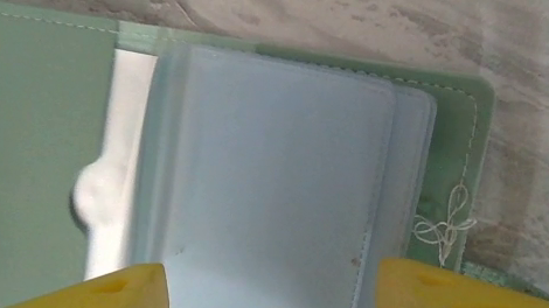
the sage-green card holder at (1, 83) alignment move from the gripper axis: 9.4 cm left; 1.3 cm up
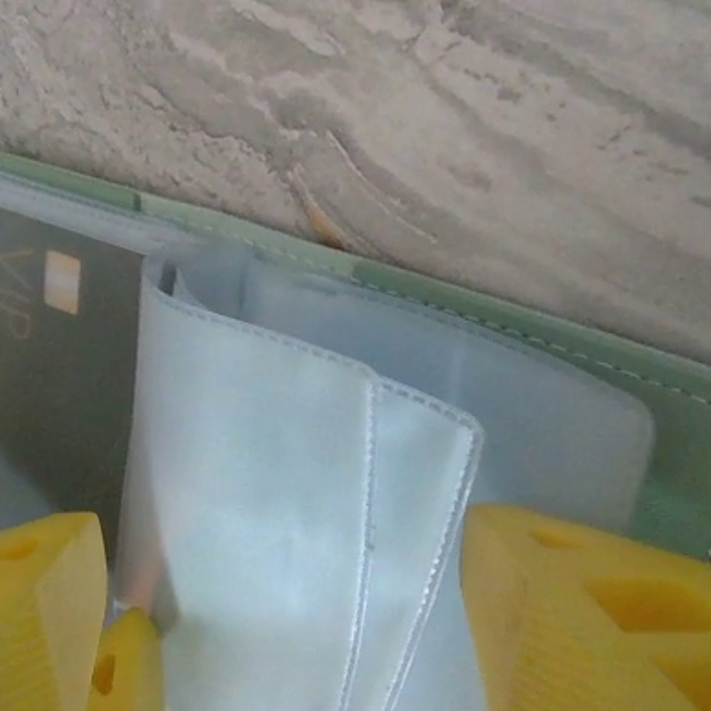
the sage-green card holder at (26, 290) alignment move from the gripper axis: 5.0 cm left; 0.9 cm up
